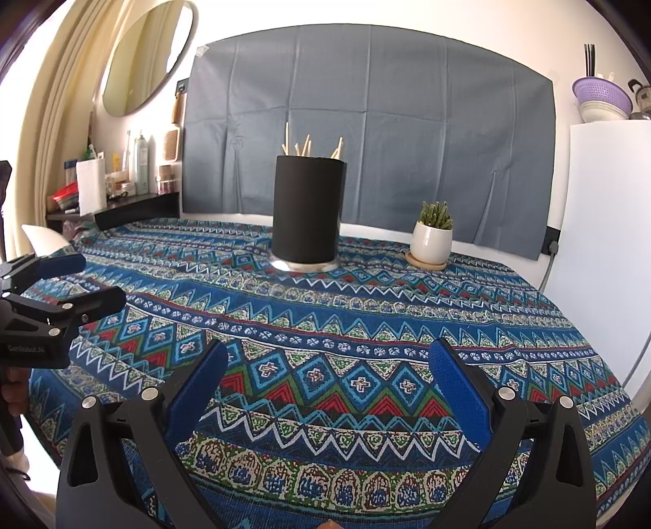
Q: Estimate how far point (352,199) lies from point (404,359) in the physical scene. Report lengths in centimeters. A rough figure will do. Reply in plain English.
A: About 51 centimetres apart.
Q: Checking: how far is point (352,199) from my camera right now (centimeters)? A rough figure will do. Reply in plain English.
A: It's about 63 centimetres away.
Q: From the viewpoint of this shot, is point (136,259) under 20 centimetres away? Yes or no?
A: no
